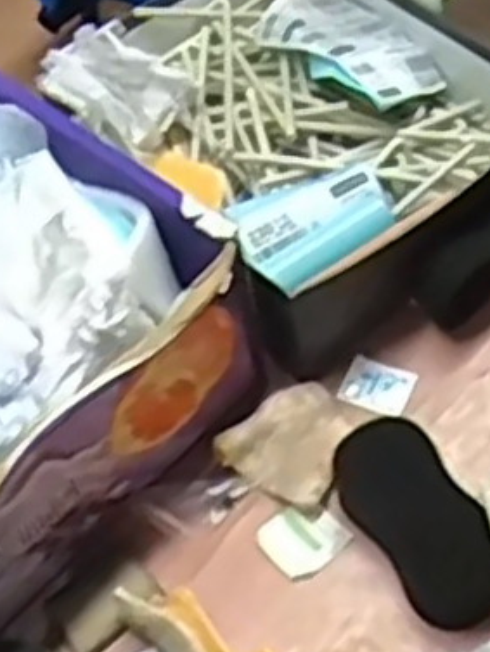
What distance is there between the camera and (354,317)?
2.534ft

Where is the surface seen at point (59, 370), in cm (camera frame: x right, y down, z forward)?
(-10.4, 2.4, 67.9)

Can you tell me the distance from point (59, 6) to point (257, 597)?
48.1 centimetres

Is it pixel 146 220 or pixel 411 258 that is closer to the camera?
pixel 146 220

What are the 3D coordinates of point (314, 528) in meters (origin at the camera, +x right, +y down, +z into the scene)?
(0.043, 0.122, 0.730)

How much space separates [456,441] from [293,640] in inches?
6.28

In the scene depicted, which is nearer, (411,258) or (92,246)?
(92,246)

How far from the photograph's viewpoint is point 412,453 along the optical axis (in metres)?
0.714

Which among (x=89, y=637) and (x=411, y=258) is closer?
(x=89, y=637)

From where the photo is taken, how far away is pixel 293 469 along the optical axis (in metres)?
0.750

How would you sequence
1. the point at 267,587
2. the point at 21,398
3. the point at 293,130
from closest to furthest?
the point at 21,398 → the point at 267,587 → the point at 293,130

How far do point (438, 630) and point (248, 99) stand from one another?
0.399 m

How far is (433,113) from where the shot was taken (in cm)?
87.1

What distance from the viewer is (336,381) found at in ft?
2.606

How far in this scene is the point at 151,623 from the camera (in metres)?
0.686

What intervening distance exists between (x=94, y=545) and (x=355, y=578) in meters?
0.159

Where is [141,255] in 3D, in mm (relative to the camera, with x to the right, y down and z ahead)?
(-58, -41, 668)

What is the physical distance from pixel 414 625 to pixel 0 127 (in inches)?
15.48

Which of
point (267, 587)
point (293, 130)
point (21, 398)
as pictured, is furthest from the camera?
point (293, 130)

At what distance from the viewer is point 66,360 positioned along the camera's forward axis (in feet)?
2.222

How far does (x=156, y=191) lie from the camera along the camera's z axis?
0.707 metres

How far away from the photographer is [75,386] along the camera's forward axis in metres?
0.673

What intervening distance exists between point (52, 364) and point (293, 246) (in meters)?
0.175
